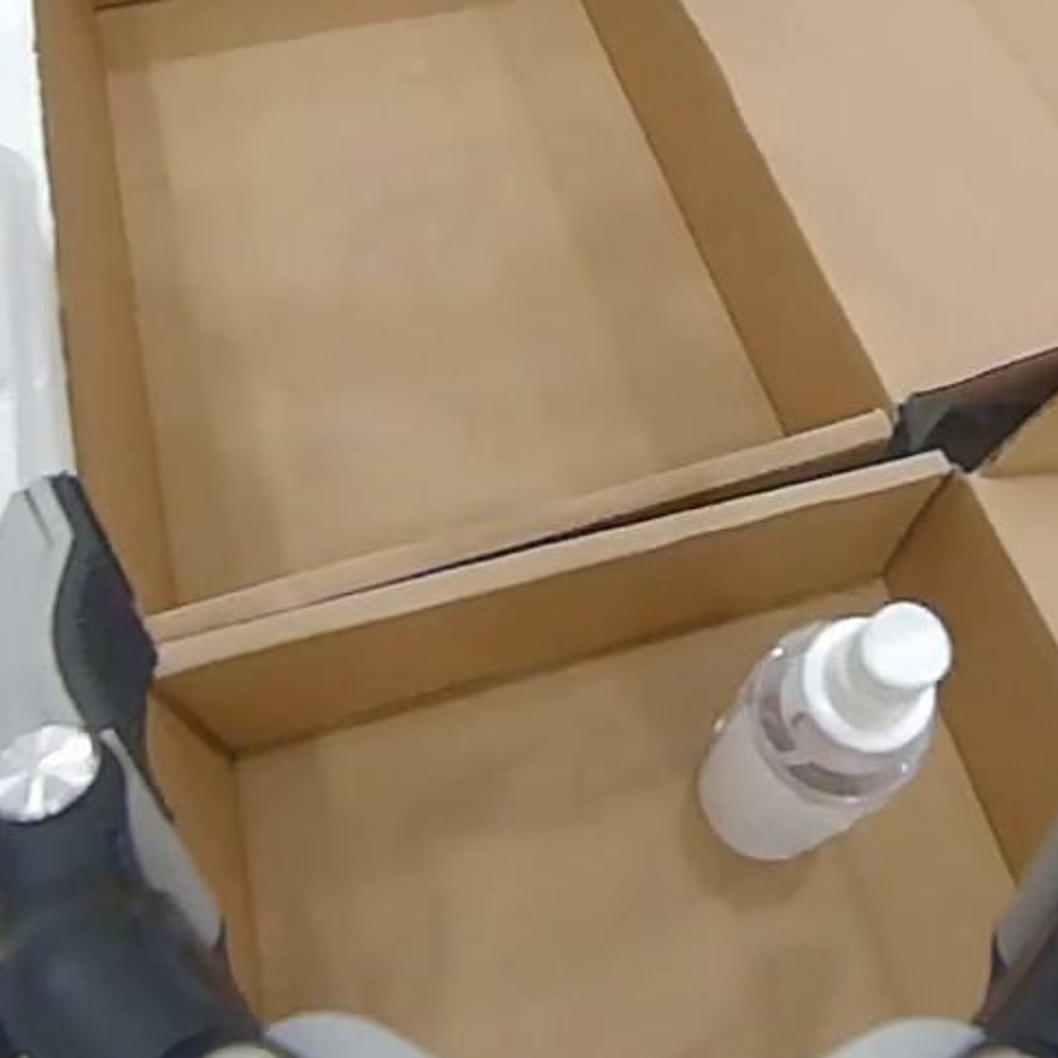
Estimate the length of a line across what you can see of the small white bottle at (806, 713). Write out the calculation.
Real span ≈ 4.0 cm
Opposite edges: (748, 675), (909, 782)
Span in the image = √((909 - 748)² + (782 - 675)²) = 193 px
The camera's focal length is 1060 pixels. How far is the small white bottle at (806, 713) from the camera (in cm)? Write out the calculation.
Distance from the camera = focal length · real span / span in the image = 1060 · 4.0 / 193 = 22.0 cm
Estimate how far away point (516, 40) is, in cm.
45.0
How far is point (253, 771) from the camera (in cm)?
29.4
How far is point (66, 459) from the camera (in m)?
0.250
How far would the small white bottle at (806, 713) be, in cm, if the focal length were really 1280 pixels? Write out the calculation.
Distance from the camera = focal length · real span / span in the image = 1280 · 4.0 / 193 = 26.5 cm
